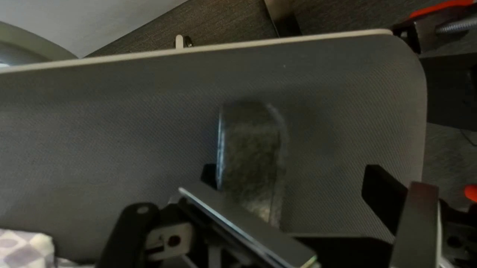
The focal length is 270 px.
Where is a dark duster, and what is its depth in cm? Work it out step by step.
Position in the image: (249, 155)
Edge pixels: (216, 161), (286, 165)
Size in the image = √((286 − 216)² + (165 − 161)²) = 70 px
Actual size ≈ 3.5 cm
Distance = focal length × actual size / size in the image = 270 × 3.5 / 70 = 13.5 cm
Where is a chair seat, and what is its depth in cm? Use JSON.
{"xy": [130, 141], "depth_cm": 16.0}
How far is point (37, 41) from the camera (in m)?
0.189
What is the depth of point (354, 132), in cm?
17.8
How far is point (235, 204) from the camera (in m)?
0.103
